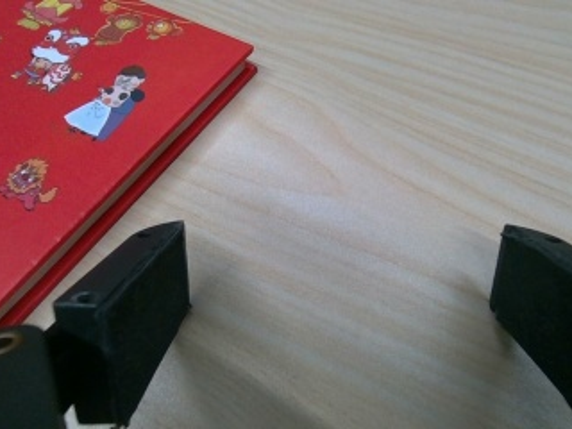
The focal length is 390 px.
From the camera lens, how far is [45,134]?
0.117 meters

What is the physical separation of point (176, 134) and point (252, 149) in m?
0.024

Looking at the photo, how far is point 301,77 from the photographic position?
0.142m

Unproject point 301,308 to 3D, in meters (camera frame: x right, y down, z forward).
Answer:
(0.004, 0.024, 0.100)

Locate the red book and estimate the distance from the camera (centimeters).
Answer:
[31,115], 12.1 centimeters

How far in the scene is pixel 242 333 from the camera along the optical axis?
98mm

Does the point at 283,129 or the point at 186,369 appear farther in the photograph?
the point at 283,129

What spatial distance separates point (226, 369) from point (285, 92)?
0.093m

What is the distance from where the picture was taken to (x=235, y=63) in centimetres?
13.1

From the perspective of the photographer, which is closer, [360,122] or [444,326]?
[444,326]

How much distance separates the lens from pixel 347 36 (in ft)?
0.500

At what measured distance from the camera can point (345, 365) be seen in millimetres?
93

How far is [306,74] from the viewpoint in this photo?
14.3 centimetres

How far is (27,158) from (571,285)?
13.5 centimetres

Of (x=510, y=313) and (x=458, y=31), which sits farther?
(x=458, y=31)

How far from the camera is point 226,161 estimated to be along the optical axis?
124 millimetres

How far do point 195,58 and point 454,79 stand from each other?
9.3cm

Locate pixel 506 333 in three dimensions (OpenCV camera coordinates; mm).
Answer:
(55, 30, 95)
